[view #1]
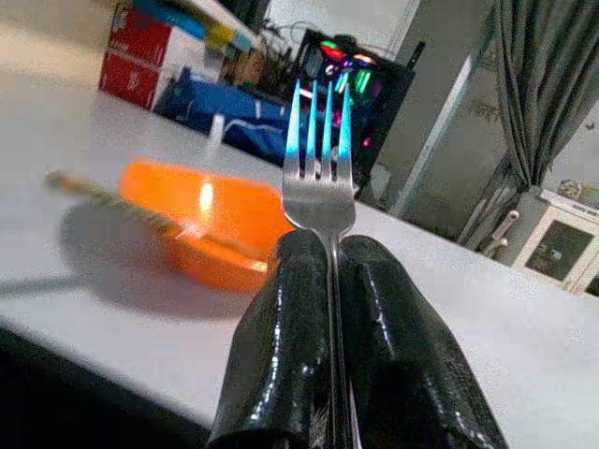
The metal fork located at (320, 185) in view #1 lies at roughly 12.7 centimeters from the camera.
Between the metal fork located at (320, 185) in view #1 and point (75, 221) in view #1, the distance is 24.5 centimeters.
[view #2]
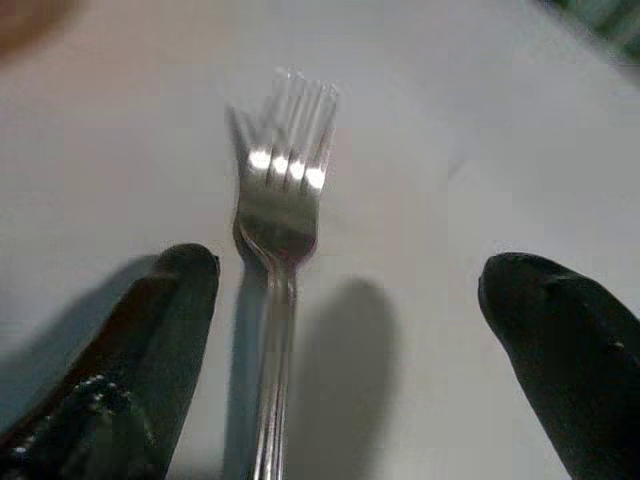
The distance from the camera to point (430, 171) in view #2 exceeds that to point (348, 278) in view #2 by 3.5 centimeters.
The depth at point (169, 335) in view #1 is 22.0 centimeters.
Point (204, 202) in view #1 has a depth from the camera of 36.5 centimeters.
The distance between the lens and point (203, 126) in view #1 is 86.6 centimeters.
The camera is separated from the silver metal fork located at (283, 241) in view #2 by 11.6 centimeters.
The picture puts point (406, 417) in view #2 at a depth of 10.3 centimeters.
